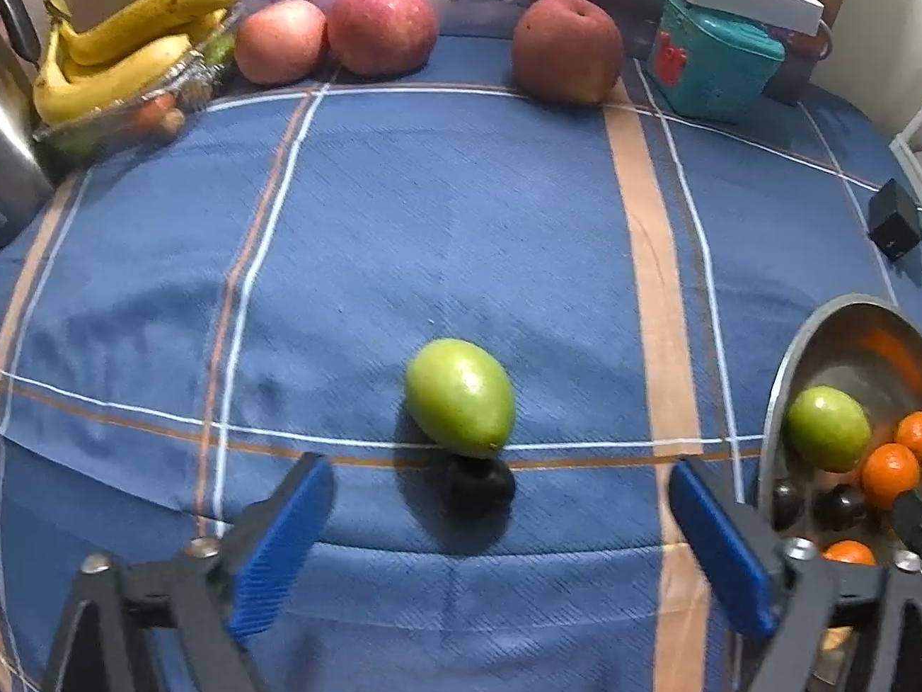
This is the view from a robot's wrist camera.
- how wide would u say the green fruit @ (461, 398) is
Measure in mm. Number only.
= 45
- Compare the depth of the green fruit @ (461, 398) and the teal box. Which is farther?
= teal box
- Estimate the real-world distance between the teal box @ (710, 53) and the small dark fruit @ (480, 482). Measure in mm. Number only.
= 294
